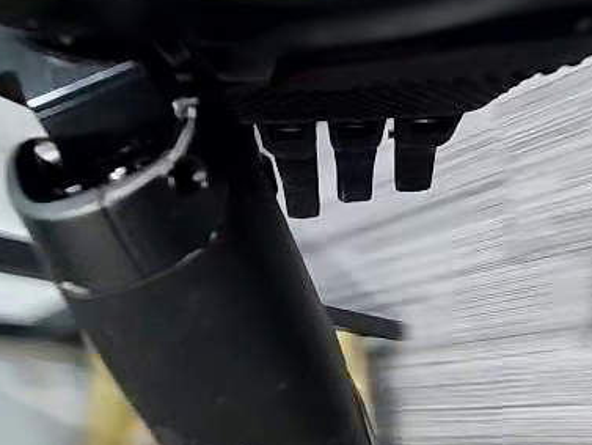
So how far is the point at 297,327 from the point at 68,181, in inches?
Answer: 1.6 inches
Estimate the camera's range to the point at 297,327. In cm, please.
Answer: Depth: 7.6 centimetres.
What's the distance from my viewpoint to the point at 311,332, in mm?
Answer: About 79 millimetres.
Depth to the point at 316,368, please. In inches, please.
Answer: 3.2 inches from the camera.
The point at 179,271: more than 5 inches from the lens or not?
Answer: nope
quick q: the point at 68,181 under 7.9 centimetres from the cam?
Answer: yep
